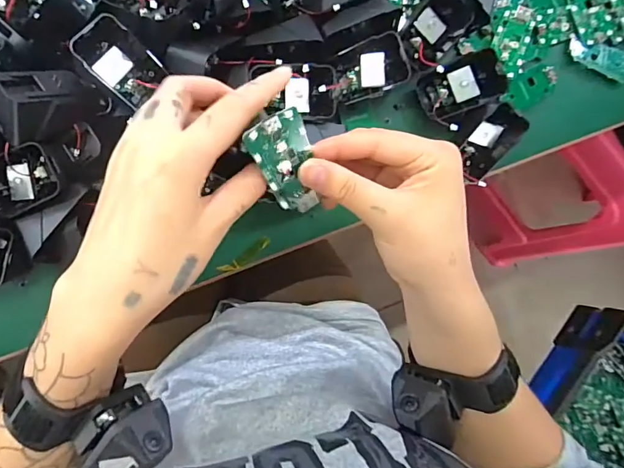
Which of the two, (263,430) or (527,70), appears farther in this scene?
(527,70)

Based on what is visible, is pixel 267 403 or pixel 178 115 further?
pixel 267 403

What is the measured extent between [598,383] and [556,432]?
405 millimetres

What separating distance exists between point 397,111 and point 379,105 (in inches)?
0.67

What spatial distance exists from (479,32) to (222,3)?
253mm

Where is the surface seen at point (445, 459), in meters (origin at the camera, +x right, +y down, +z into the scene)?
(0.074, 0.128, 0.281)

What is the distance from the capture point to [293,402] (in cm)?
34.7

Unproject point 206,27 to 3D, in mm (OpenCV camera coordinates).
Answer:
(-83, -160, 311)

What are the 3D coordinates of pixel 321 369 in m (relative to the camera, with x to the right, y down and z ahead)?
(0.004, 0.114, 0.393)

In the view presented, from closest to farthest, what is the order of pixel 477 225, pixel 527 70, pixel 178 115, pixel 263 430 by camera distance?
pixel 178 115, pixel 263 430, pixel 527 70, pixel 477 225

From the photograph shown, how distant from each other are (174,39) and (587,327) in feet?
2.158

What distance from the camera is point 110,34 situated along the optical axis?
286 mm

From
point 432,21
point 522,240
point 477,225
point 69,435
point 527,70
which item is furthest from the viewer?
point 477,225

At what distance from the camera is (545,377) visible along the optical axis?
26.75 inches

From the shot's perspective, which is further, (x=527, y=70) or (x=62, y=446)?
(x=527, y=70)

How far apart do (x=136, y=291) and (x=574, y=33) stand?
0.460 metres

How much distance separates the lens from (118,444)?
226mm

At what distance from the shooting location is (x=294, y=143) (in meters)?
0.230

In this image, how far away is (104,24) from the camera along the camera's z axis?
0.280 metres

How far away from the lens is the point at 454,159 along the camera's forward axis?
25.3 centimetres

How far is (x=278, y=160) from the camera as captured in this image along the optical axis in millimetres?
231

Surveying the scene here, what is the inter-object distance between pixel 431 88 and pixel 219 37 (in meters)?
0.193

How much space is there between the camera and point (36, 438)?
0.225 m
